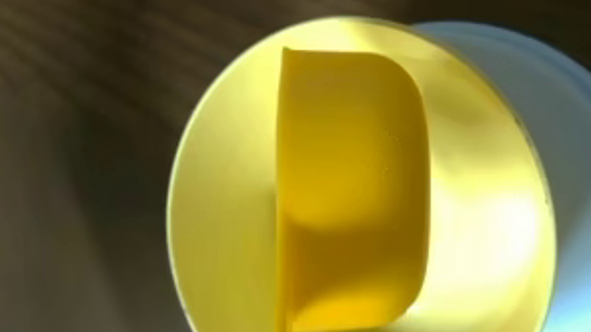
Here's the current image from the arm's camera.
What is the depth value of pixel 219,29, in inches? 11.9 inches
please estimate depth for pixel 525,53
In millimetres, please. 201 millimetres
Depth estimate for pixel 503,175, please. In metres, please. 0.190 metres
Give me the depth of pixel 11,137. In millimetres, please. 381 millimetres
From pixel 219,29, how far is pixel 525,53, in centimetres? 14.8 centimetres
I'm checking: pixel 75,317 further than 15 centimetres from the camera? yes
